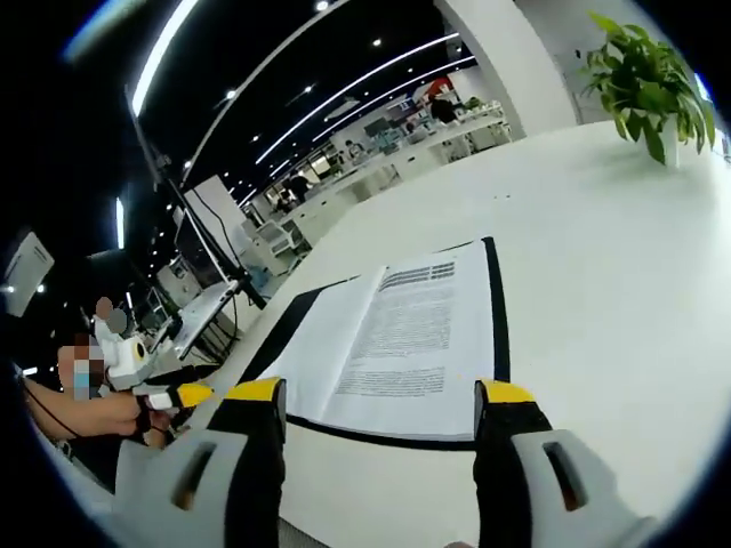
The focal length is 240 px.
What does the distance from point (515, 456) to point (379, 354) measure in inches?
8.82

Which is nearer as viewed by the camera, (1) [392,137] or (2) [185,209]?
(2) [185,209]

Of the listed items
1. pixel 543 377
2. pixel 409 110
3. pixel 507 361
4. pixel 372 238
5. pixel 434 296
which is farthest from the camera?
pixel 409 110

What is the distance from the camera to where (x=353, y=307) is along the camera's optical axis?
1.345 feet

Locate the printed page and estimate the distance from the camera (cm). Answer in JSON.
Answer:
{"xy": [417, 331], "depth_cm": 28.2}

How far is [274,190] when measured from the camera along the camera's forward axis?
5135 millimetres

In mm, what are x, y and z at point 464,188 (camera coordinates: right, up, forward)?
(249, 252, 608)

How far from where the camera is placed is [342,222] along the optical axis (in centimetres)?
104.8

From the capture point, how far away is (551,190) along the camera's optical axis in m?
0.372

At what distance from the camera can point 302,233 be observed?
3177mm

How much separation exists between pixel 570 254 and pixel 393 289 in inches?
10.73

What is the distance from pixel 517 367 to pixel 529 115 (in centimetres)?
276.5

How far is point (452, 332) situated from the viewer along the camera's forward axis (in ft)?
0.827

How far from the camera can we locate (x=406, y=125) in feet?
14.026

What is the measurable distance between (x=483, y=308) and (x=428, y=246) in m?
0.227

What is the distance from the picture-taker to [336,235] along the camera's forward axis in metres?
0.905

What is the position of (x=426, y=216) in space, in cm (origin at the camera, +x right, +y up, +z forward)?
(12.9, 15.8, 58.3)

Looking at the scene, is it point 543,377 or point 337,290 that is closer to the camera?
point 543,377
